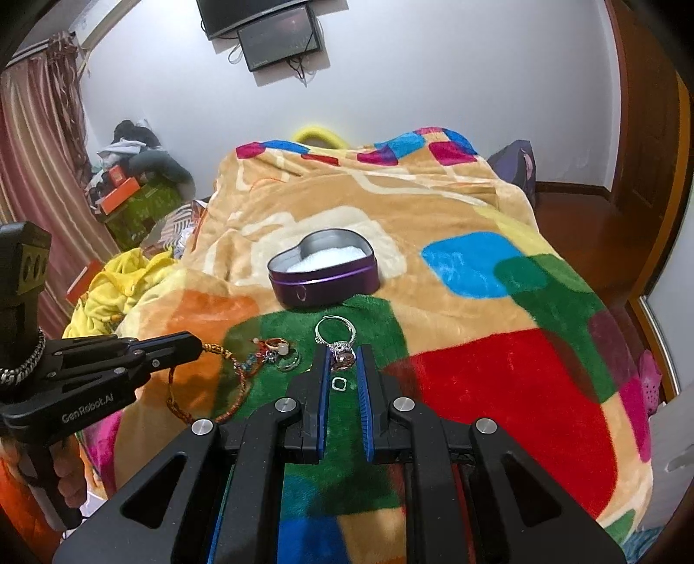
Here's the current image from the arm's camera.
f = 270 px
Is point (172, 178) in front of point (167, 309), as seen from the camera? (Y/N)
N.
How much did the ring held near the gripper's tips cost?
The photo can't show what the ring cost.
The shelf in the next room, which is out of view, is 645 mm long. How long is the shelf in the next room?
645 mm
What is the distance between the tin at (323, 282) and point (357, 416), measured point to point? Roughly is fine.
As the crow flies, the tin at (323, 282) to point (357, 416) is 11 centimeters.
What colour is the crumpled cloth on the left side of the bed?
The crumpled cloth is yellow.
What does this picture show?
A black gripper reaches towards a ring over a bed with a colourful patterned blanket, where a bracelet and an open purple tin also lie, while another gripper comes in from the left.
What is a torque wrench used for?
A torque wrench is used to tighten a nut or bolt to a set torque.
